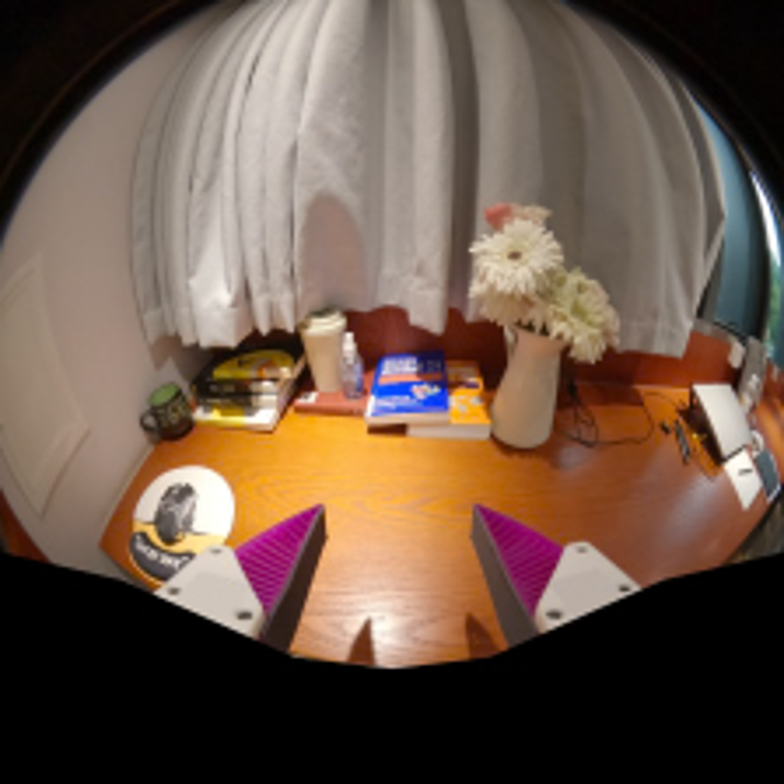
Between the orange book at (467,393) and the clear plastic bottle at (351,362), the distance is 23 cm.
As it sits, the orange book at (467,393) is 4 cm tall.
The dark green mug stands 10 cm high.
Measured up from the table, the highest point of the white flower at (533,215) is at 39 cm.
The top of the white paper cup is 18 cm above the table.
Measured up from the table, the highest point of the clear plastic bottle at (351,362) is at 15 cm.
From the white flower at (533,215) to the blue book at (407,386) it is 38 cm.
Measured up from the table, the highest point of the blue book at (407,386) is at 6 cm.
